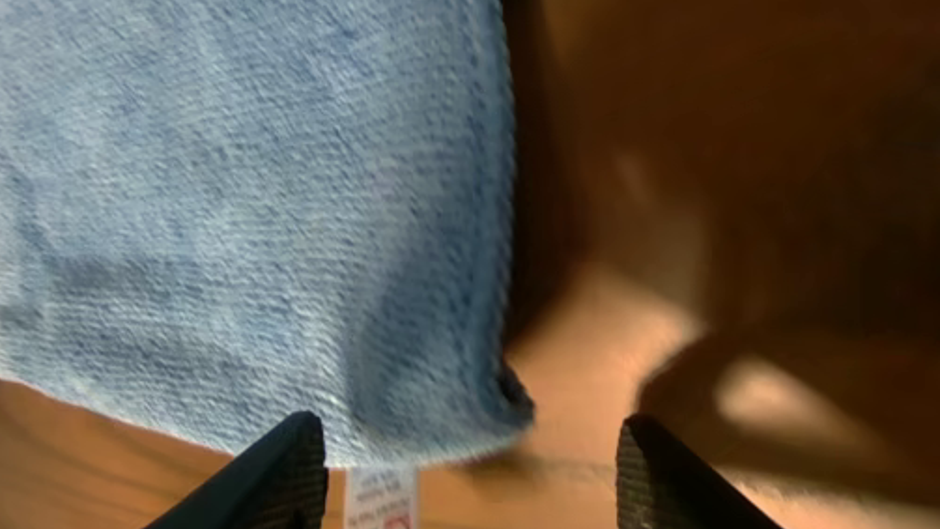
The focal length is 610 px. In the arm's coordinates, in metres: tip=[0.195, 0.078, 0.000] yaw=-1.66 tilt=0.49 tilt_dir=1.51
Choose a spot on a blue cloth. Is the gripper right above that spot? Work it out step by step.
Blue cloth: pixel (197, 129)
Where the gripper would land: (477, 444)
Gap right in the picture ≈ -0.068 m
Gap up in the picture ≈ 0.040 m
Picture right, in the arm's axes = (cos(yaw), sin(yaw)) = (cos(-1.66), sin(-1.66)) = (-0.089, -0.996)
Picture up, in the arm's axes = (-sin(yaw), cos(yaw)) = (0.996, -0.089)
Move = gap right × picture right + gap up × picture up = -0.068 × (-0.089, -0.996) + 0.040 × (0.996, -0.089) = (0.046, 0.064) m
New position = tip + move = (0.195, 0.078) + (0.046, 0.064) = (0.241, 0.142) m
Length of the move = √(0.046² + 0.064²) = 0.079 m
Lined up (within 0.02 m)? 0.079 ≥ 0.02, so no
